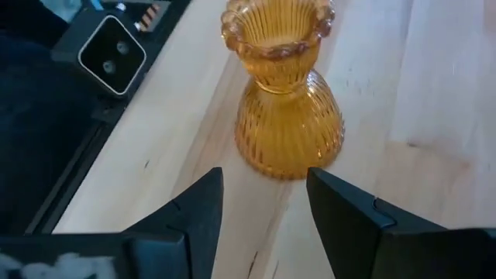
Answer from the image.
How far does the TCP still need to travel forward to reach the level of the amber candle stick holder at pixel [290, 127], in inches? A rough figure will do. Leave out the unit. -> 1
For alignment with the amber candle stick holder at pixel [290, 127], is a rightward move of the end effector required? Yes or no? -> Yes
